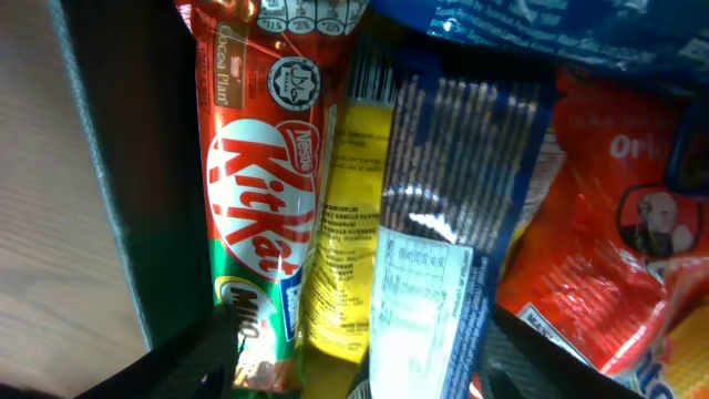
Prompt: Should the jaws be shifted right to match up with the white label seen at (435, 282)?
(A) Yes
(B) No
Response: A

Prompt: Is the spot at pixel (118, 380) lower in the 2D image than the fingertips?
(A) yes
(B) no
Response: A

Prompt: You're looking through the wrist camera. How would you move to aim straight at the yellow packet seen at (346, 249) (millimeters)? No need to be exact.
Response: Left: 1 mm, up: 19 mm

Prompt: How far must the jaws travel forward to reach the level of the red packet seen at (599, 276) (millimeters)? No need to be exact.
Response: 6 mm

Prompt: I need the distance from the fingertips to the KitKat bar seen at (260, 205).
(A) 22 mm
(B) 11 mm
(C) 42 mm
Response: C

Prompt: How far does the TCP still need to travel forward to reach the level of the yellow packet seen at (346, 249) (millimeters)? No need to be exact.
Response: 10 mm

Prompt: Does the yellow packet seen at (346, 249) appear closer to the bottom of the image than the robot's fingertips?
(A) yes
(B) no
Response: B

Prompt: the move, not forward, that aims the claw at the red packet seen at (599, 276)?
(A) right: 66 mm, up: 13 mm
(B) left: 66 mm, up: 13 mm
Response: A

